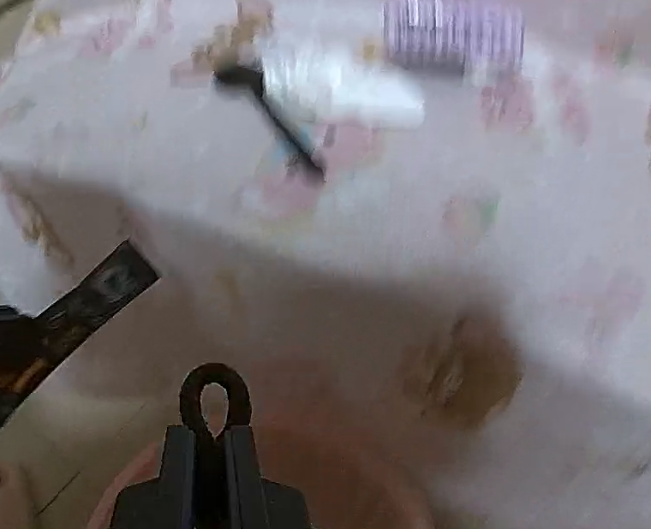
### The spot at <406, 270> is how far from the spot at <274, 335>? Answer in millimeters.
90 mm.

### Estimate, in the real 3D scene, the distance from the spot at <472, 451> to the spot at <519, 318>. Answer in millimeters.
105 mm.

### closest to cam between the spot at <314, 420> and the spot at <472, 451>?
The spot at <472, 451>.

